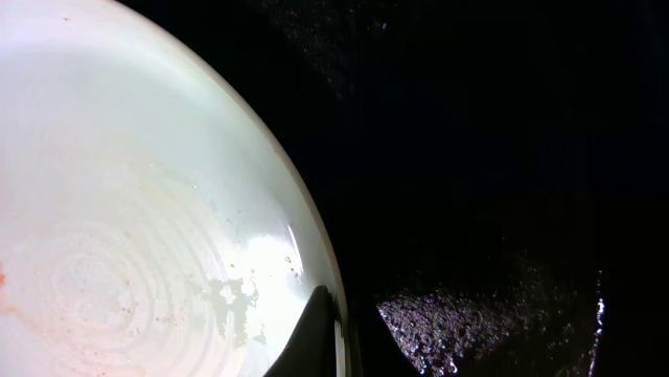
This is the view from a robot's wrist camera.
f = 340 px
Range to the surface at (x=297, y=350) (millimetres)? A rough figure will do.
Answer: 61 millimetres
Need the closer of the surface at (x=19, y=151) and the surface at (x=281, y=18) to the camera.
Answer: the surface at (x=281, y=18)
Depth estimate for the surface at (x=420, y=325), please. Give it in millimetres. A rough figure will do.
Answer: 100 millimetres
